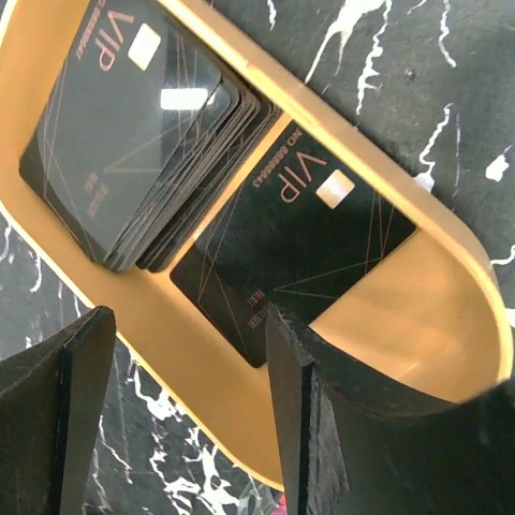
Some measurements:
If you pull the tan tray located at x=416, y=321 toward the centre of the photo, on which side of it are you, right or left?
Left.
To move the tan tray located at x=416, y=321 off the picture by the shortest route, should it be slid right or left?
Right.
